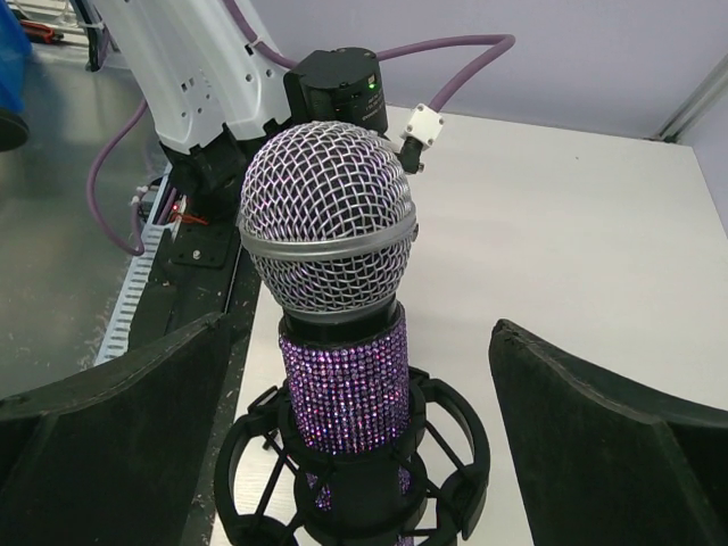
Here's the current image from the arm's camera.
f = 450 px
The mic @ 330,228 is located 0.050 m from the end effector's fingertips.
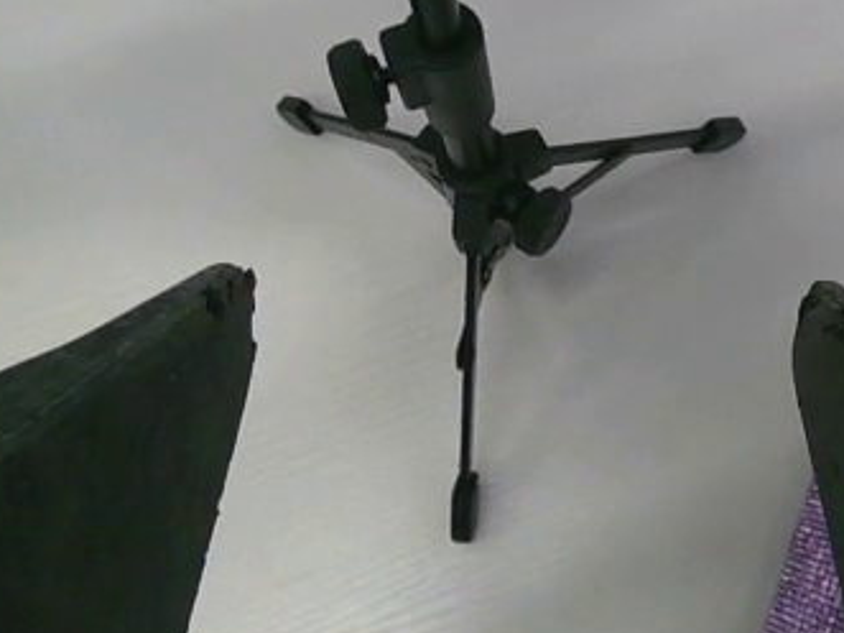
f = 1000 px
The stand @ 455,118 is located 0.109 m from the end effector's fingertips.
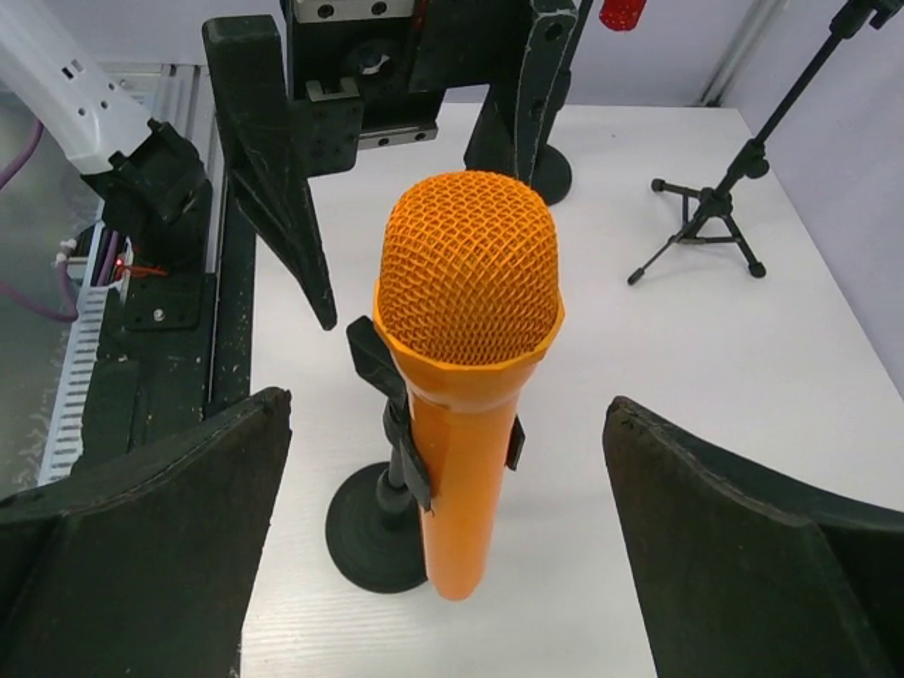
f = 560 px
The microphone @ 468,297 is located 0.039 m from the end effector's fingertips.
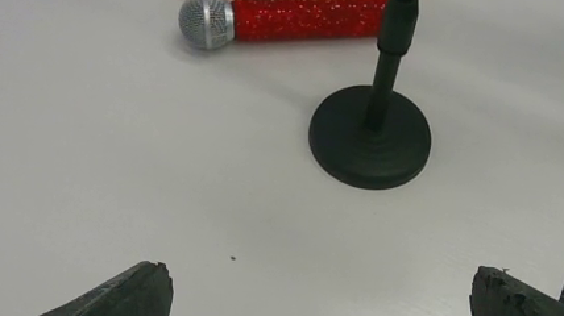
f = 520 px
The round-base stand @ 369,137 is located 0.309 m from the end effector's fingertips.
